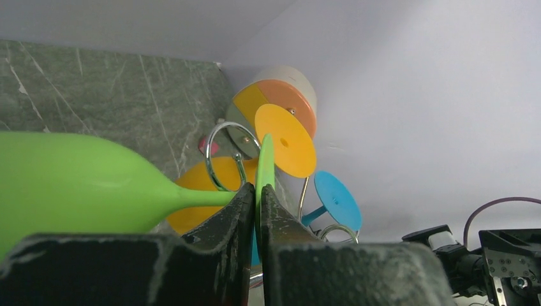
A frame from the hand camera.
The surface at (98, 111) is at a depth of 49.9 cm.
The distance from the camera to the surface at (504, 179) is 77.2 cm.
In camera coordinates, the surface at (41, 116) has a depth of 41.6 cm.
Looking through the camera, the surface at (159, 34) is about 63.8 cm away.
The 3D distance between the surface at (119, 189) and the surface at (80, 176) comes to 1.7 cm.
Depth-wise, the surface at (375, 72) exceeds the surface at (80, 176) by 69.6 cm.
